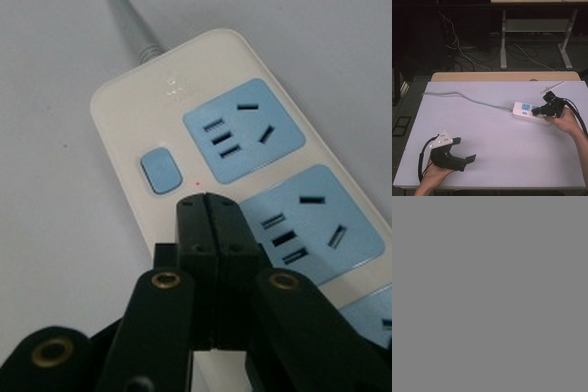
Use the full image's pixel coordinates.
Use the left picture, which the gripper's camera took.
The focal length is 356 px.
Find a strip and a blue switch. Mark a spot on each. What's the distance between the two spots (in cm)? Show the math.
Strip: pixel (149, 107), depth: about 14.0 cm
Blue switch: pixel (160, 172), depth: about 12.8 cm
Difference in the image plane: about 2.7 cm
Depth difference = 14.0 - 12.8 = 1.2 cm
Total distance = sqrt(difference in the image plane^2 + depth difference^2) = sqrt(2.7^2 + 1.2^2) = 3.0 cm
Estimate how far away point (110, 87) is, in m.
0.146
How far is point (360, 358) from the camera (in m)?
0.052
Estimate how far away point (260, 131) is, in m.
0.126
